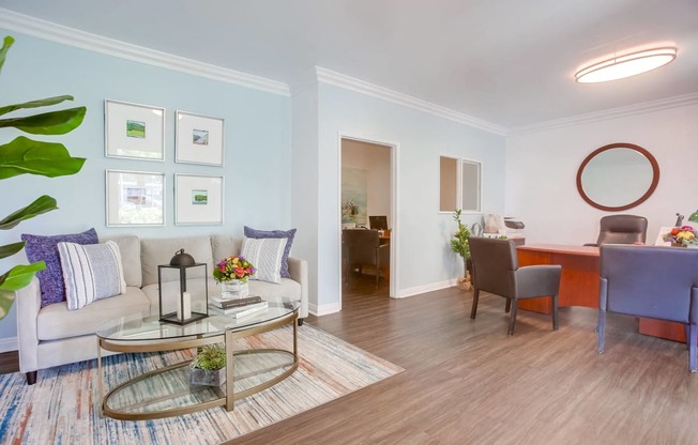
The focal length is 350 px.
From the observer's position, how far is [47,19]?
2.95 m

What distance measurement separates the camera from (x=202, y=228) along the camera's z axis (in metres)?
3.86

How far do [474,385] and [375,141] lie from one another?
9.92ft

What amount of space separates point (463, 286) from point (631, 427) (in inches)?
128

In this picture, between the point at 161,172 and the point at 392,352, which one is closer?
the point at 392,352

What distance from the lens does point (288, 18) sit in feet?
9.50

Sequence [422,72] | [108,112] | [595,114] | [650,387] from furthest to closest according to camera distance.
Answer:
[595,114] > [422,72] > [108,112] > [650,387]

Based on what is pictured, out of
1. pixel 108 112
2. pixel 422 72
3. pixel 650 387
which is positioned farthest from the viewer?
pixel 422 72

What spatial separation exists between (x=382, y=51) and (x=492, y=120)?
328 cm

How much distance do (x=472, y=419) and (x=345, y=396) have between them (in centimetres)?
77

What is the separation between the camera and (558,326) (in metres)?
3.53

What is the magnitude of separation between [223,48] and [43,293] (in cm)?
260

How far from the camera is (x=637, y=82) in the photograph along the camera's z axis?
14.0 ft

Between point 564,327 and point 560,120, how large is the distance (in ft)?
12.7

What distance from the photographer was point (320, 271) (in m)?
4.01

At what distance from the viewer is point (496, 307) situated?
4.28 meters

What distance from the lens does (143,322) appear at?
221 centimetres

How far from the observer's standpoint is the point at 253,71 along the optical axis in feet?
13.0

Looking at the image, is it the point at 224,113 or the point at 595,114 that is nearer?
the point at 224,113

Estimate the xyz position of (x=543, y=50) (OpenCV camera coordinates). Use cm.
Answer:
(191, -169, 342)

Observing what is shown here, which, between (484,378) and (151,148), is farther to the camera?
(151,148)

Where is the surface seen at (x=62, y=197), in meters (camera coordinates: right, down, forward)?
(-2.56, -0.23, 3.12)

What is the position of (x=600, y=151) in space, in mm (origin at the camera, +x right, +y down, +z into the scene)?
(3975, -1127, 5516)
